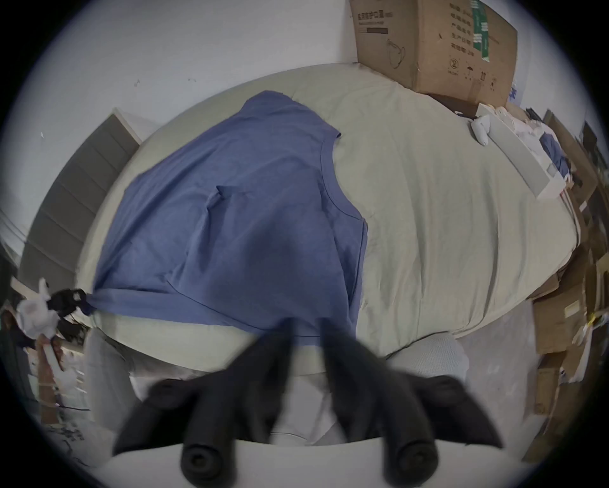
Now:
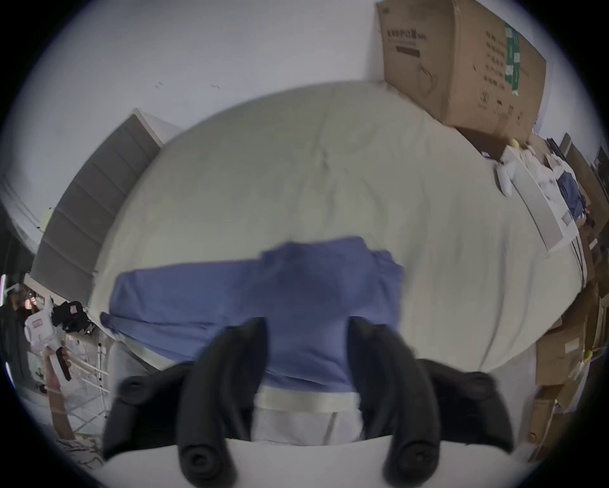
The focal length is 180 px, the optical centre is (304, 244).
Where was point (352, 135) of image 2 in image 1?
[321, 102]
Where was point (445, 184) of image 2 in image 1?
[417, 132]
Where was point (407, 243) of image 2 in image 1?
[380, 179]
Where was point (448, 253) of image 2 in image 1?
[428, 187]
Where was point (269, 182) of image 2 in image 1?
[239, 146]
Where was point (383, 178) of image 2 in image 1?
[351, 130]
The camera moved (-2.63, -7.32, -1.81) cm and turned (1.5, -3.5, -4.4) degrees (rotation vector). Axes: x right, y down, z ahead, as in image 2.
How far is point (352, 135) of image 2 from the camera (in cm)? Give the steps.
Same point in image 1: (321, 102)
Lens distortion: too large to triangulate
Estimated depth ~ 38.2 cm
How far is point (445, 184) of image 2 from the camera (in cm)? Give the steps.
Same point in image 1: (417, 132)
Lens distortion: too large to triangulate
Estimated depth ~ 26.8 cm
